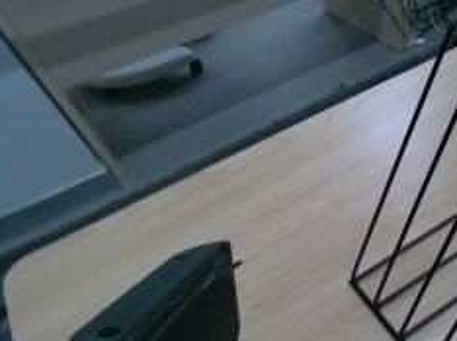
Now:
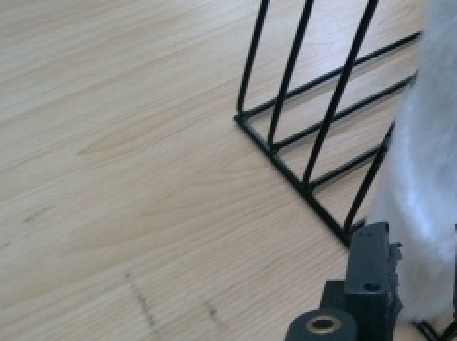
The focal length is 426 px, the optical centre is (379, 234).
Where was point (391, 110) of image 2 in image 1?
[456, 270]
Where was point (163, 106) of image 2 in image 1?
[300, 270]
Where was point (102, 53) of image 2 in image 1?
[256, 227]
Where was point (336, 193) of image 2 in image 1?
[421, 339]
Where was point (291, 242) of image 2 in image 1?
out of view
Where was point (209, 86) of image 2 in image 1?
[329, 253]
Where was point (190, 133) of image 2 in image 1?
[320, 292]
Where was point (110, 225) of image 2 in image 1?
out of view
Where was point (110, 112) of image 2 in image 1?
[267, 275]
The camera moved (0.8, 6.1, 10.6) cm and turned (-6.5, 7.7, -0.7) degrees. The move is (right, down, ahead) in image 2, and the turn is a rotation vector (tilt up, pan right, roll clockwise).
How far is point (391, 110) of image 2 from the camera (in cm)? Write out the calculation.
In image 1: (456, 270)
Lens distortion: small
Without the rotation = (456, 270) rotated by (6.5, -7.7, 0.7) degrees = (398, 222)
Disparity in y = 222 - 110 = 112 px
Pixels from centre = 222 - 234 = -12 px
Depth = (focal length * move down - pixels from centre * move ahead) / disparity = (426 * 6.1 - (-12) * 10.6) / 112 = (2598.6 - (-127.2)) / 112 = 2725.8 / 112 = 24.3 cm
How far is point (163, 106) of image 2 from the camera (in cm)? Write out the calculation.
In image 1: (300, 270)
Lens distortion: small
Without the rotation = (300, 270) rotated by (6.5, -7.7, 0.7) degrees = (239, 221)
Disparity in y = 221 - 106 = 115 px
Pixels from centre = 221 - 234 = -13 px
Depth = (focal length * move down - pixels from centre * move ahead) / disparity = (426 * 6.1 - (-13) * 10.6) / 115 = (2598.6 - (-137.8)) / 115 = 2736.4 / 115 = 23.8 cm
